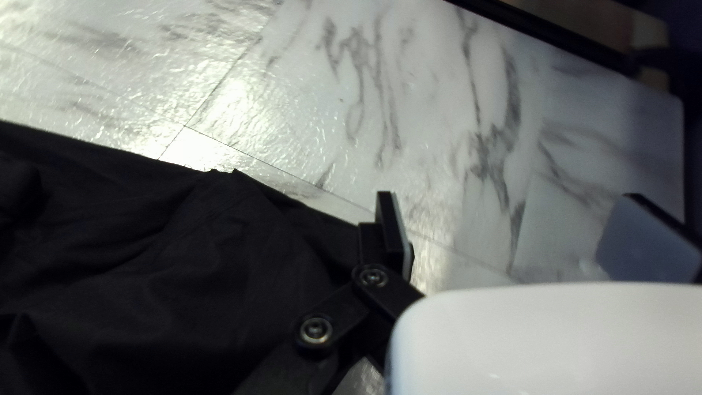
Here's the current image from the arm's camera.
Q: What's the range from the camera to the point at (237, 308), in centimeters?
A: 21.8
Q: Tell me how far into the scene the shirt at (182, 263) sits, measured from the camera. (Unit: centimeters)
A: 23.0
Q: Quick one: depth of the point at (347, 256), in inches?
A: 10.9
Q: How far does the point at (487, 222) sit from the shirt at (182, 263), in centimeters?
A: 25.0
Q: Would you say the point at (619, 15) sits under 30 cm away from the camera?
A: no
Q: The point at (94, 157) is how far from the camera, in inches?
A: 11.8
